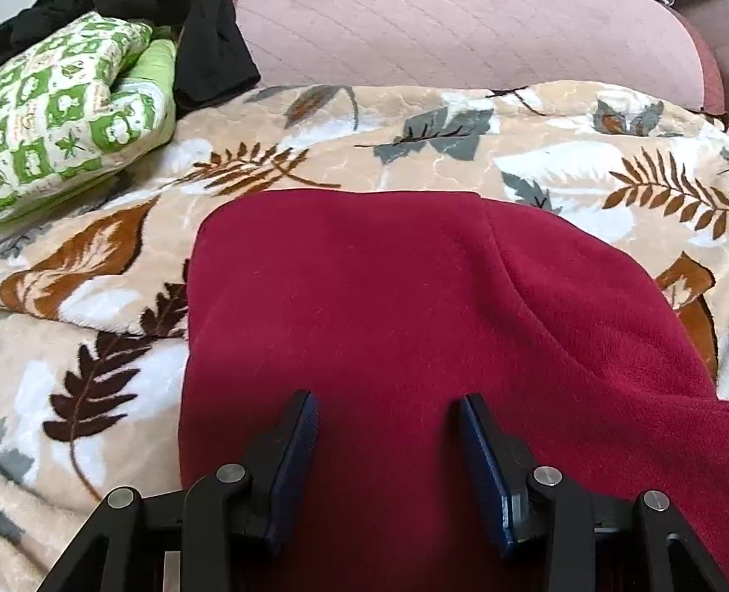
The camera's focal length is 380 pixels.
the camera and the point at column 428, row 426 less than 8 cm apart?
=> No
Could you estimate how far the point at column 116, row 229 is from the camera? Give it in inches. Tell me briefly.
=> Looking through the camera, the point at column 116, row 229 is about 9.9 in away.
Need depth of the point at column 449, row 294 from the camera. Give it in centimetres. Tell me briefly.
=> The point at column 449, row 294 lies at roughly 13.5 cm from the camera.
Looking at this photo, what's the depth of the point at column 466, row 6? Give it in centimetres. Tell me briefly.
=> The distance between the lens and the point at column 466, row 6 is 32.0 cm.
